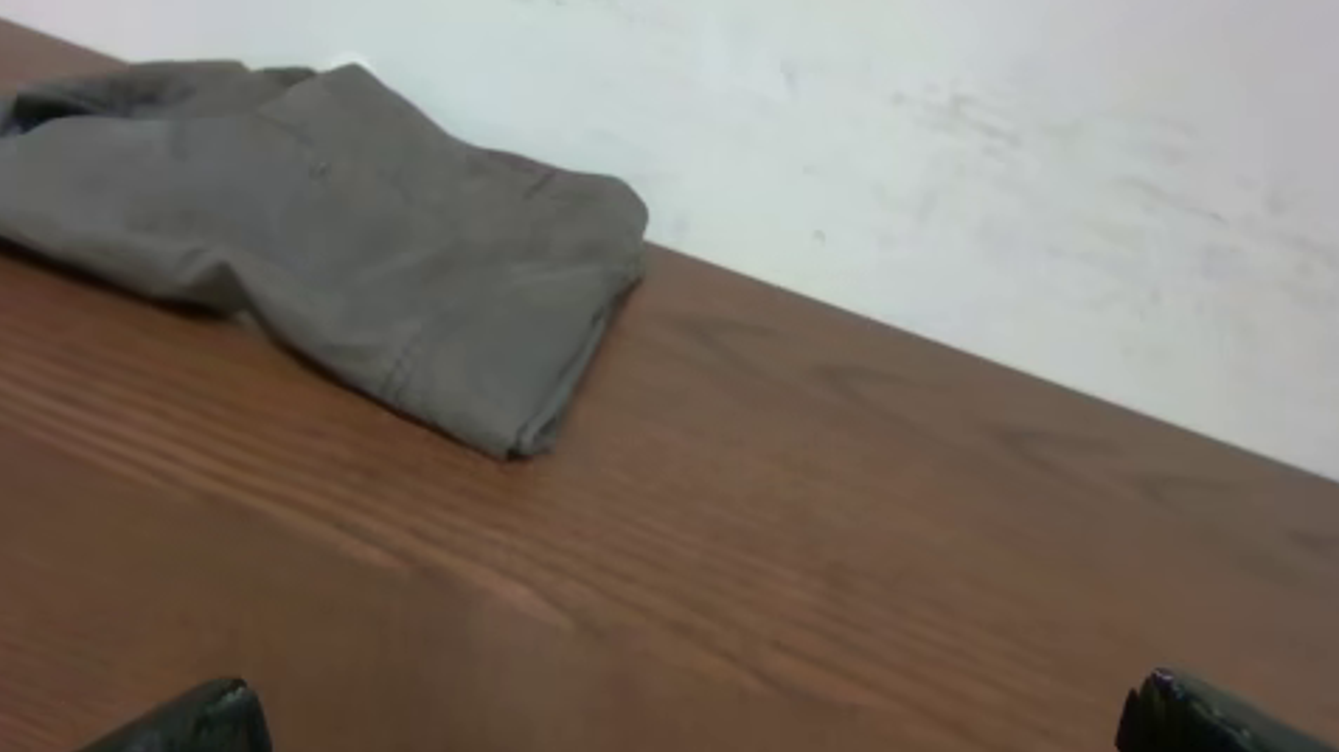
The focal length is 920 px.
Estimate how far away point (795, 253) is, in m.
0.603
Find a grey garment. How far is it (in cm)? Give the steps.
Location: (262, 192)
Edge pixels: (29, 89), (598, 336)
Size in the image = sqrt((598 - 29)^2 + (336 - 89)^2) = 620 px
Actual size: about 30.7 cm
Distance = focal length * actual size / size in the image = 920 * 30.7 / 620 = 45.6 cm
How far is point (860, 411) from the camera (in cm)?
51.0
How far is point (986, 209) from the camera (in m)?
0.569
